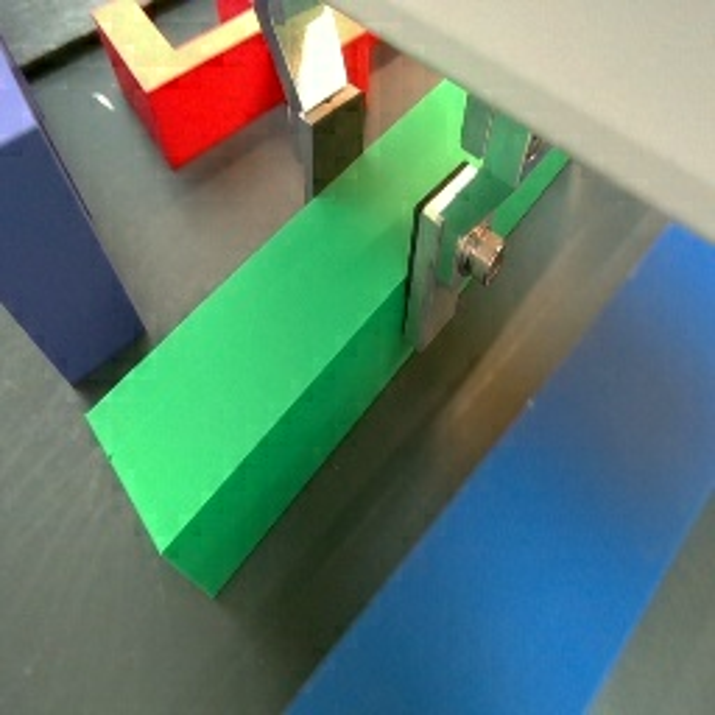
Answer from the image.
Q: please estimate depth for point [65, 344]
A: 14.6 cm
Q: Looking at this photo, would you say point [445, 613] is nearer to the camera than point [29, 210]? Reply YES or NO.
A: YES
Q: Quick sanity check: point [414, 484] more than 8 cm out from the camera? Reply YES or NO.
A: YES
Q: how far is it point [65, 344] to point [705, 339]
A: 19.0 cm
